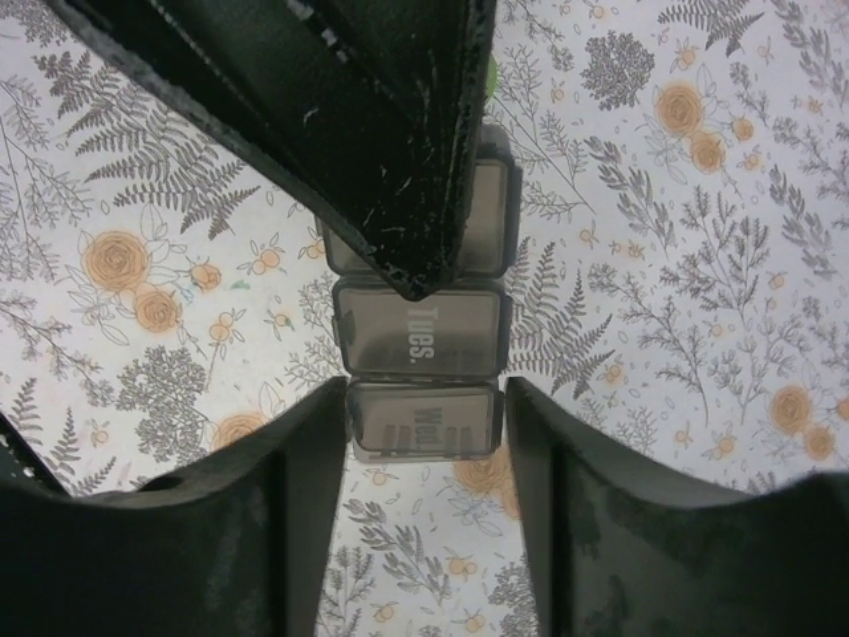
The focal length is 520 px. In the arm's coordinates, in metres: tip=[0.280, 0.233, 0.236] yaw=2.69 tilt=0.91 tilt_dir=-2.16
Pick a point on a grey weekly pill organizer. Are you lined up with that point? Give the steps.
Grey weekly pill organizer: at (422, 361)
Going straight down, the gripper lands at: (423, 391)
Error right in the image ≈ -0.004 m
Error up in the image ≈ 0.009 m
Image right, in the arm's axes = (cos(yaw), sin(yaw)) = (cos(2.69), sin(2.69)) = (-0.900, 0.436)
Image up, in the arm's axes = (-sin(yaw), cos(yaw)) = (-0.436, -0.900)
Move = error right × image right + error up × image up = -0.004 × (-0.900, 0.436) + 0.009 × (-0.436, -0.900) = (0.000, -0.010) m
Target = tip + move = (0.280, 0.233) + (0.000, -0.010) = (0.280, 0.223) m
Length of the move = √(0.000² + (-0.010)²) = 0.010 m
Lined up (within 0.02 m)? 0.010 < 0.02, so yes
